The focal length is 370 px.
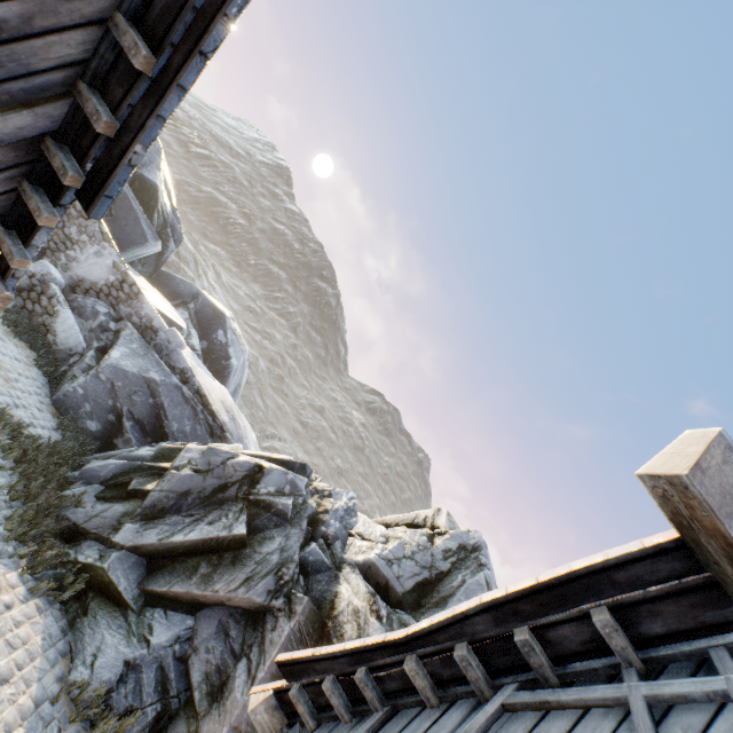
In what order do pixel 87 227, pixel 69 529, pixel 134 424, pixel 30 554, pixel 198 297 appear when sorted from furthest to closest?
pixel 198 297
pixel 87 227
pixel 134 424
pixel 69 529
pixel 30 554

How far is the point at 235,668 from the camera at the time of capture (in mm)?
6336

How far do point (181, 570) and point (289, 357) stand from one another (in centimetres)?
6843

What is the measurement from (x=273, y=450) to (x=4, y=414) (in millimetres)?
35528

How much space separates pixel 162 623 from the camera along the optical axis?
6461 millimetres

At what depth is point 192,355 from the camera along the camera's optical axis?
57.1 ft

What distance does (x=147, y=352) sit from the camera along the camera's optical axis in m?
11.2

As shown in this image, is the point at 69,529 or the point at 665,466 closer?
the point at 665,466

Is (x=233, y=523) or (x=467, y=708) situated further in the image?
(x=233, y=523)

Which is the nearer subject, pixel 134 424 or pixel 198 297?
pixel 134 424

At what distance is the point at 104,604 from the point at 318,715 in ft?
18.4

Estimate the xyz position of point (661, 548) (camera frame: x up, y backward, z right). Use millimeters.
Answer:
(-866, -1749, 1407)

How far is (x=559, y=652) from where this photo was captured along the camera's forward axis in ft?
6.58

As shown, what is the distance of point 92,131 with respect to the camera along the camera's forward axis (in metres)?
2.15

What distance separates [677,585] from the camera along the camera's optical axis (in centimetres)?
173

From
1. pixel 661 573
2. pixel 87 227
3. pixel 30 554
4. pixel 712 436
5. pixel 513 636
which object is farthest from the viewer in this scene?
pixel 87 227

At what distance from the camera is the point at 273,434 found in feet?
145

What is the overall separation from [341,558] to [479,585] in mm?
3078

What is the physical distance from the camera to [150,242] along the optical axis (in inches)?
612

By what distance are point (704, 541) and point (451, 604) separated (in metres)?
7.30

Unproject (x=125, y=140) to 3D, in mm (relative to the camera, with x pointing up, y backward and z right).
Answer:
(1295, -2098, -1380)

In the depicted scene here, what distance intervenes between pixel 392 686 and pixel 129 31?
4163 millimetres

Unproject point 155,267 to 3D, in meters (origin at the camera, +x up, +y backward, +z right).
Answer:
(5.55, -20.52, -11.83)
